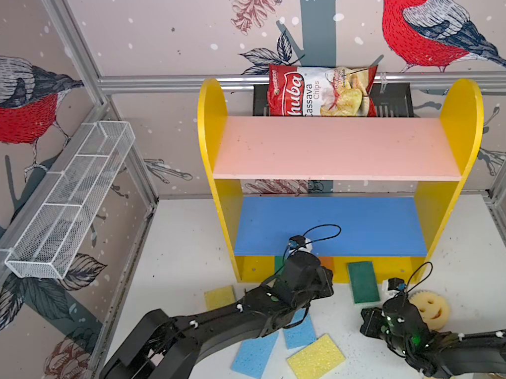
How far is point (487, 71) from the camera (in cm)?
94.4
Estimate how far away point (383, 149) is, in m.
0.760
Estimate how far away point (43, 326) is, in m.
0.781
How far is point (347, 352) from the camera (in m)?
0.886
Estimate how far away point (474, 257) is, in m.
1.069
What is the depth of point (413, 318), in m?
0.708
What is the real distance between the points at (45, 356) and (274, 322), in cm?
54.0
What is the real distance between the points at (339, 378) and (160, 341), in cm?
48.9
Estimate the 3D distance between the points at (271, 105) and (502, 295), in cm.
80.4
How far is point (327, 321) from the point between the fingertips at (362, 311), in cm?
9.6
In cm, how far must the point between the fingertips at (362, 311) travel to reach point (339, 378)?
17.4
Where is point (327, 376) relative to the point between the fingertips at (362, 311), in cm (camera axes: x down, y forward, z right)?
13.7, -7.5, -9.4
